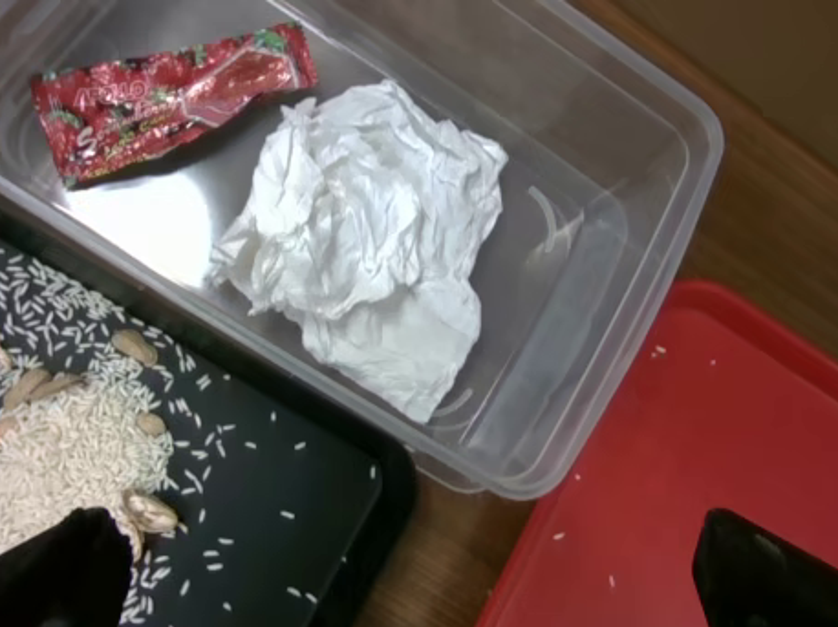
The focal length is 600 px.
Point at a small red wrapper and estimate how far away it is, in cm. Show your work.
Position in the image: (125, 108)
Endpoints: (46, 134), (306, 45)
Span in pixels = √((306 - 46)² + (134 - 45)²) = 275 px
Actual span ≈ 13.4 cm
Depth = focal length · actual span / span in pixels = 600 · 13.4 / 275 = 29.2 cm
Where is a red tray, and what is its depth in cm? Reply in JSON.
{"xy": [743, 428], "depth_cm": 34.1}
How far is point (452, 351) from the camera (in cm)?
29.5
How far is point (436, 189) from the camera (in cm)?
30.3
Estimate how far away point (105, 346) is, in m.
0.282
